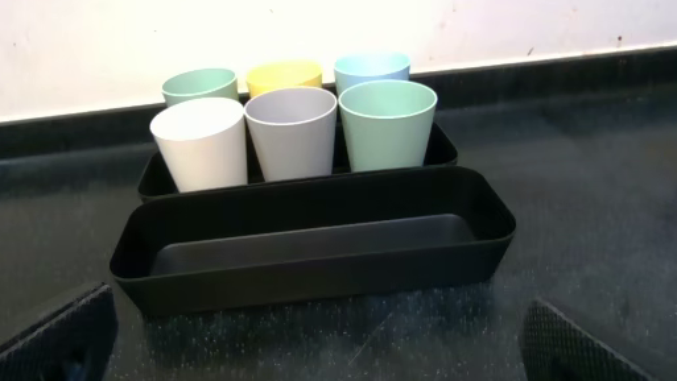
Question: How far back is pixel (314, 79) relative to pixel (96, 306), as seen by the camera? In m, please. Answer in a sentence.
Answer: It's 0.339 m deeper.

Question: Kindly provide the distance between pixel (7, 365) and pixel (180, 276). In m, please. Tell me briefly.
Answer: ~0.213 m

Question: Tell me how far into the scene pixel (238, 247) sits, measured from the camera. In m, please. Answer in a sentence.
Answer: The camera is 0.345 m from pixel (238, 247).

